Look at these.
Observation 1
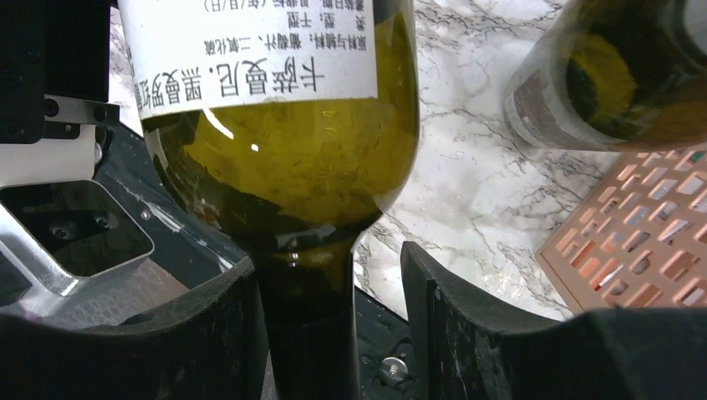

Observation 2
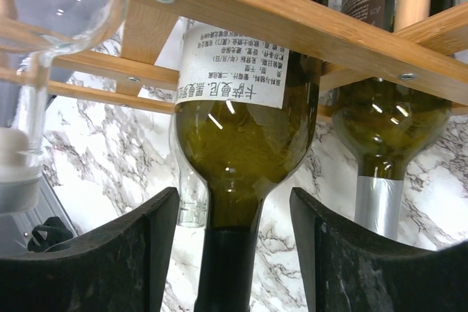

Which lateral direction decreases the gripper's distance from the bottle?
right

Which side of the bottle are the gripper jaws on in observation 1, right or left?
left

